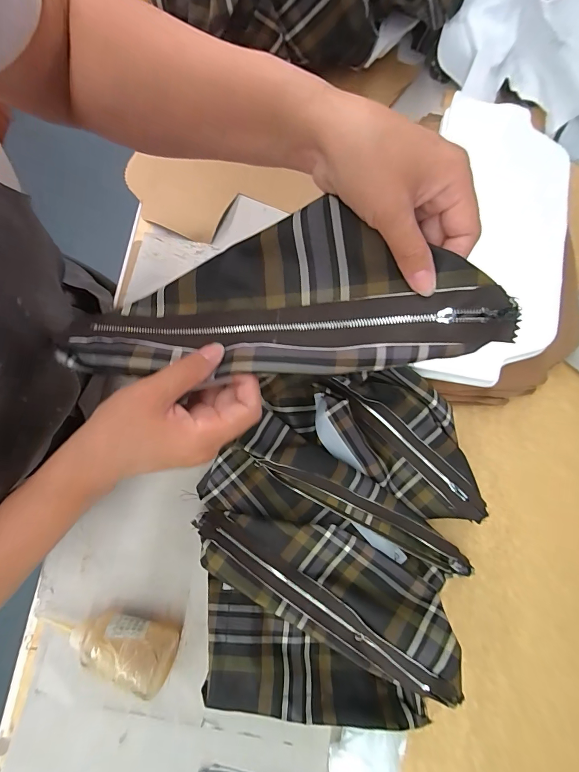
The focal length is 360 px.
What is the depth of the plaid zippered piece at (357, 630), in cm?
40.7
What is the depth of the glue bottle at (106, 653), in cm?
41.6
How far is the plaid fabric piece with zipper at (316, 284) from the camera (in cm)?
25.0
